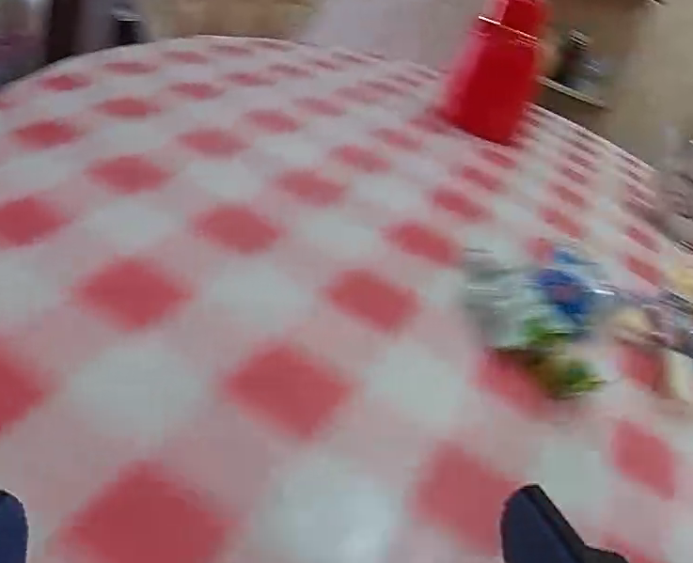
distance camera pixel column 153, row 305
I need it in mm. The camera is 328 mm from pixel column 153, row 305.
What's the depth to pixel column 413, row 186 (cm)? 58.9 cm or so.
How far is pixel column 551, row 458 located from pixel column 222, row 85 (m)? It's about 0.596 m.
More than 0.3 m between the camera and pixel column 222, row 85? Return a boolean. True
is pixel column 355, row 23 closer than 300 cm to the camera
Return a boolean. True
